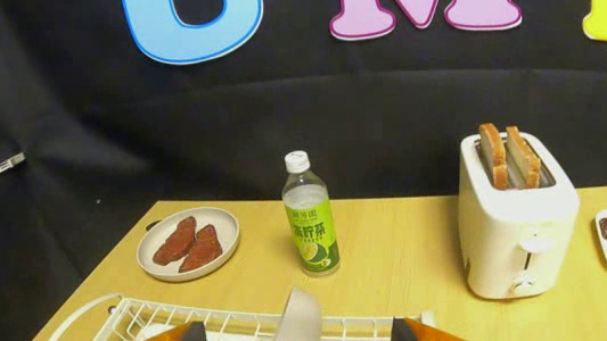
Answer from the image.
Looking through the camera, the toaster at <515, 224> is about 0.342 m away.
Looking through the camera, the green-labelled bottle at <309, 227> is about 0.476 m away.
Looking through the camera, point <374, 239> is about 0.580 m away.
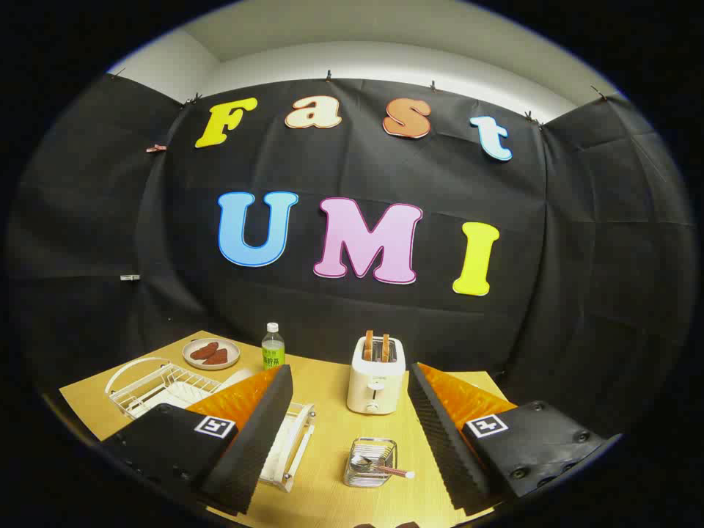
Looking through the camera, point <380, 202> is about 0.777 m away.
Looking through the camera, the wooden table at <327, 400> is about 0.527 m away.
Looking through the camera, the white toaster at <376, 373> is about 0.457 m away.
